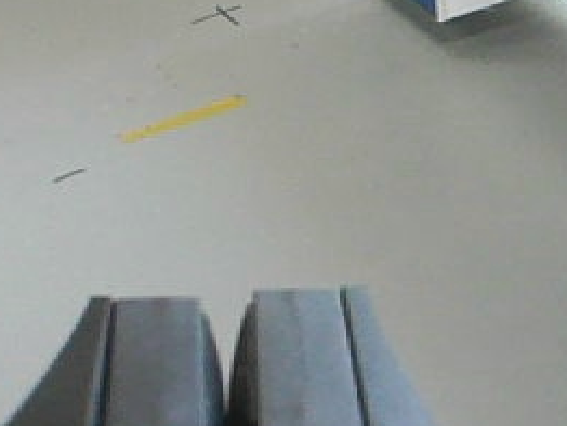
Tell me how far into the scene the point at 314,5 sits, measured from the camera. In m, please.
2.592
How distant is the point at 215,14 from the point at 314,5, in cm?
25.0
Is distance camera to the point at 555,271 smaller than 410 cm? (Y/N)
Y
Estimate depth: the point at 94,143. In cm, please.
219.5
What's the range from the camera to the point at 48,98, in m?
2.387
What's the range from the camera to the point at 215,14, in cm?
262.3
